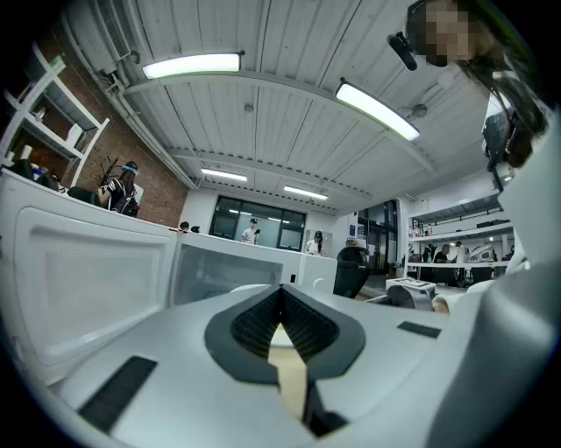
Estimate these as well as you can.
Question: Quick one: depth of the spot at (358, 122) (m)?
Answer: Close to 1.56 m.

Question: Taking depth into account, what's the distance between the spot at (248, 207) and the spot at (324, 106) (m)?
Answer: Approximately 4.00 m.

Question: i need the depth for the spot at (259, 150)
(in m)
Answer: I'd say 2.70 m.

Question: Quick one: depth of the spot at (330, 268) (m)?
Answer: Looks like 0.35 m.

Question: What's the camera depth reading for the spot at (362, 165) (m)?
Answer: Maybe 2.51 m.

